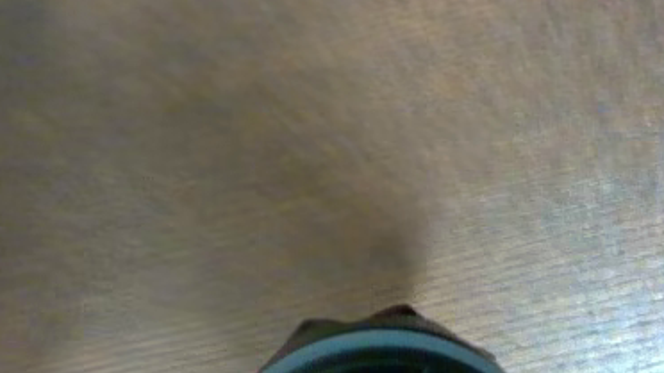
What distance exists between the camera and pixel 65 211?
0.141 metres

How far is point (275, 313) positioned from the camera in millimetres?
134

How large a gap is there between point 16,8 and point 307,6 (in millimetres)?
70

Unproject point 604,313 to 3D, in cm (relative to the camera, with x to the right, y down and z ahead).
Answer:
(6.1, 2.8, 12.5)

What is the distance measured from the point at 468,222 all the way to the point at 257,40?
0.063m

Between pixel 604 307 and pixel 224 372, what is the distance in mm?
88

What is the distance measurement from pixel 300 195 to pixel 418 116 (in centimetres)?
3.2

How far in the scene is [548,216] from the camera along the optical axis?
12.6cm

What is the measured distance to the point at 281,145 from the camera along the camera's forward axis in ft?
0.440

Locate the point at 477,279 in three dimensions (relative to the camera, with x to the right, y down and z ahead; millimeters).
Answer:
(33, 21, 129)

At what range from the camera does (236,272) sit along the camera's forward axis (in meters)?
0.135

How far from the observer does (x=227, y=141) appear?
0.444 ft

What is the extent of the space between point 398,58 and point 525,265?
54 millimetres

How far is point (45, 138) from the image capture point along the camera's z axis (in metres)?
0.141

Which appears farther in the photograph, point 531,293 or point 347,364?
point 531,293

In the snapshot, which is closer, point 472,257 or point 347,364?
point 347,364

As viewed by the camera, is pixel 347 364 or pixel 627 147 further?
pixel 627 147

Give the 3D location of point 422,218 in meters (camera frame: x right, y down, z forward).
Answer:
(0.021, 0.007, 0.130)

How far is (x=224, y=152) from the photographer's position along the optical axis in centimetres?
13.6

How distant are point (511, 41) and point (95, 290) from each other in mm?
112

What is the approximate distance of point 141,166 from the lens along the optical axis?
5.43 inches
